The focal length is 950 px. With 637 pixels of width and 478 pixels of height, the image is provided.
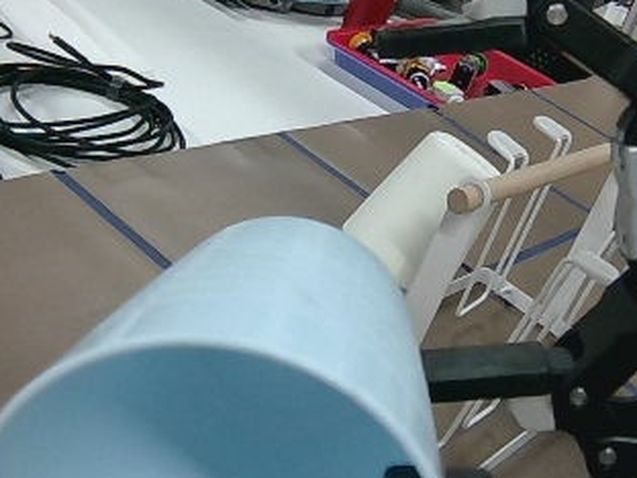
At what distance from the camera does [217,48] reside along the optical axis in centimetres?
121.5

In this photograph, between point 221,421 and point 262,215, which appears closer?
point 221,421

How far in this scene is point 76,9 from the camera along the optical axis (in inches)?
46.06

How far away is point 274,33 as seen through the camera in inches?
52.04

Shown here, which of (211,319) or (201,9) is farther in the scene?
(201,9)

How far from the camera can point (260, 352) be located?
141 millimetres

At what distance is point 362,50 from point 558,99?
27.5cm

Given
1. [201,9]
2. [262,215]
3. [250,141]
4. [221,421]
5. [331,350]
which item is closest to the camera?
[331,350]

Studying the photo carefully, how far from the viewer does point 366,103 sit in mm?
1210

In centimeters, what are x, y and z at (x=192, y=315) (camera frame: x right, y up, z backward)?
(-2.0, -1.2, -15.3)

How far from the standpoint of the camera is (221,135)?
1015mm

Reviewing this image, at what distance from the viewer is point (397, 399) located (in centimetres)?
14.9

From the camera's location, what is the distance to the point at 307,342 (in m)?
0.149

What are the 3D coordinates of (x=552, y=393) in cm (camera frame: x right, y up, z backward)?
(6.2, -4.1, -25.1)

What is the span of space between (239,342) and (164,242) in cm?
54.5

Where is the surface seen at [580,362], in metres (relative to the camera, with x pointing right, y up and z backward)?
(0.069, -0.033, -0.248)

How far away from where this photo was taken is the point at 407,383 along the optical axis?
6.30 inches

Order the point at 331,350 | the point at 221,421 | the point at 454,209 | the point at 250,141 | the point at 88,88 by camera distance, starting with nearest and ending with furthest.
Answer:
the point at 331,350, the point at 221,421, the point at 454,209, the point at 250,141, the point at 88,88

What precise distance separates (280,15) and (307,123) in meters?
0.354

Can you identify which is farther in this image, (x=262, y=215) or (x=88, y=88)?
(x=88, y=88)

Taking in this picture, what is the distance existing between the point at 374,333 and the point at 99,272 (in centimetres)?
48.3

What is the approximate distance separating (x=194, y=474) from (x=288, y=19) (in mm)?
1246

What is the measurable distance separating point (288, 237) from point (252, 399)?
0.124 ft
